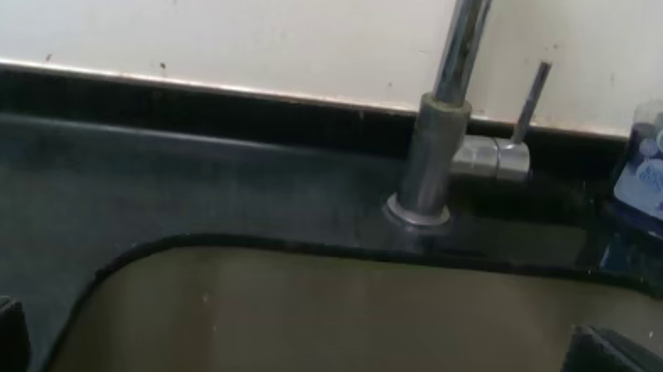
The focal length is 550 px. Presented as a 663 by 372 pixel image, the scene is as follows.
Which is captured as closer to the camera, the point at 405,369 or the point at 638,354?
the point at 638,354

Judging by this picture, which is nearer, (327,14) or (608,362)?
(608,362)

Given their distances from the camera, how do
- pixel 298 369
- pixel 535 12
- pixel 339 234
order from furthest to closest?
pixel 535 12
pixel 339 234
pixel 298 369

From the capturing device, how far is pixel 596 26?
19.76 inches

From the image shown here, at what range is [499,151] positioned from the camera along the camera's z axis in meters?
0.477

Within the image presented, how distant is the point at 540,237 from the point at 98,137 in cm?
35.5

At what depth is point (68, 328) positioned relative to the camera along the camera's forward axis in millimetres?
268

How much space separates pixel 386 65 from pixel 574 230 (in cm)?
21.8

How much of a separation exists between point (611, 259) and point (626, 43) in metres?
0.217

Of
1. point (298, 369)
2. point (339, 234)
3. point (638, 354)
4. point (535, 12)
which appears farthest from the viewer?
point (535, 12)

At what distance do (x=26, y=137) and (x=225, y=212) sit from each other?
0.184 metres

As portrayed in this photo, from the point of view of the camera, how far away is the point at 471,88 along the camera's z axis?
52.4 cm

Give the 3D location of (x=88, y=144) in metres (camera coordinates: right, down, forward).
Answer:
(-0.195, -0.033, 0.430)

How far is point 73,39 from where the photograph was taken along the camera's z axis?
1.669 feet

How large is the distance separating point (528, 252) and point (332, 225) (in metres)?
0.145

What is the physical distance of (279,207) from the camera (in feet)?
1.301

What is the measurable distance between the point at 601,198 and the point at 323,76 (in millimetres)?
268

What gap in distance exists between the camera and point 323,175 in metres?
0.440

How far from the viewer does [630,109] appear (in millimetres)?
542

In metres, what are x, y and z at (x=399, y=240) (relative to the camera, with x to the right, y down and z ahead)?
(0.046, 0.037, 0.387)

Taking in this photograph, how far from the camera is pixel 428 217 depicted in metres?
0.423

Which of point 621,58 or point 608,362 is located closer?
point 608,362

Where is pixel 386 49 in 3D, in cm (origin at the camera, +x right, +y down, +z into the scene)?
(5.1, -12.9, 51.7)
